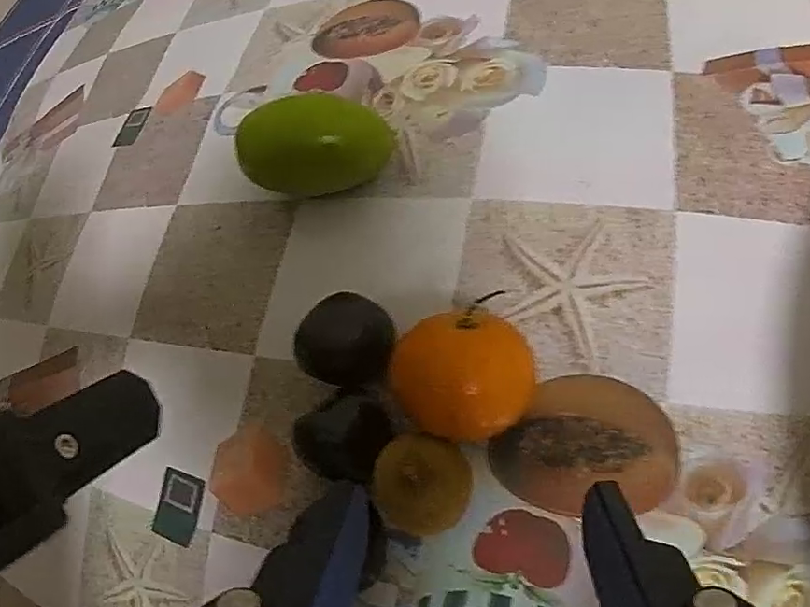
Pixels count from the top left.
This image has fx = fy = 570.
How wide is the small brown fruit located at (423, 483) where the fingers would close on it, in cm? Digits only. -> 2.5
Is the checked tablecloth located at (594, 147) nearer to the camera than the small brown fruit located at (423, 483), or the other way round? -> small brown fruit
